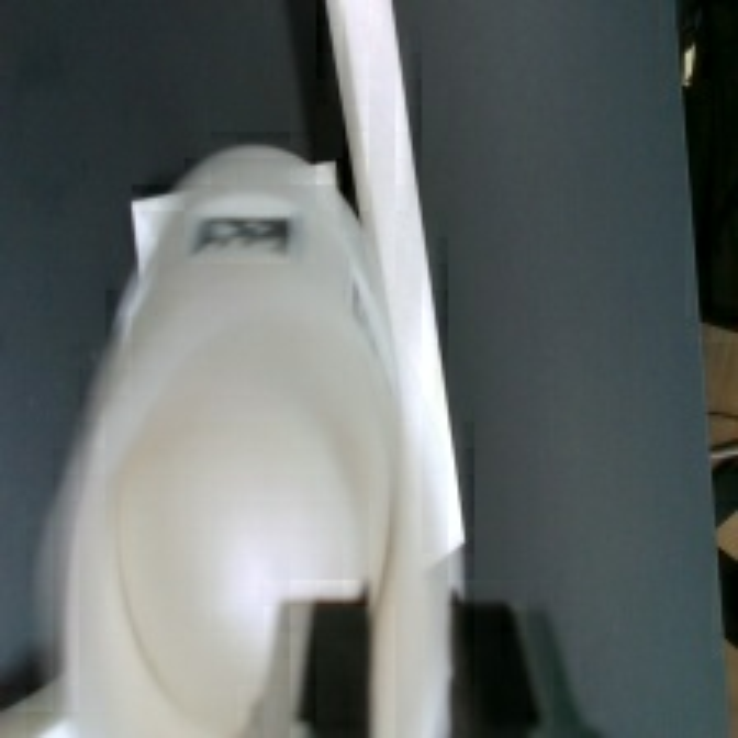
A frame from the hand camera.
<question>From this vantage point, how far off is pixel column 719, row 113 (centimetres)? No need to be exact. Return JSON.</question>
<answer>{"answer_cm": 106}</answer>
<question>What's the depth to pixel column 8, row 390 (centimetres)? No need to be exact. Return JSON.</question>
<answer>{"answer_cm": 22}</answer>
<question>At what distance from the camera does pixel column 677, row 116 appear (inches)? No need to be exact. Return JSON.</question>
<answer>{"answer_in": 11}</answer>
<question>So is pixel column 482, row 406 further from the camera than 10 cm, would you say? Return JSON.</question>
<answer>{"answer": true}</answer>
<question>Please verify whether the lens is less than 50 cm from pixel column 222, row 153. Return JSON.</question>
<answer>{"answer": true}</answer>
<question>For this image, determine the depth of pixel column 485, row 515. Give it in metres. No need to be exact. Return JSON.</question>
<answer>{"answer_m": 0.28}</answer>
